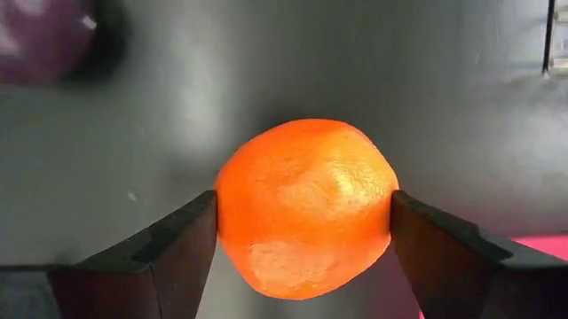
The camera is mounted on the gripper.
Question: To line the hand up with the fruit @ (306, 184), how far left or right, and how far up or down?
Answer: 0.1in left, 0.6in up.

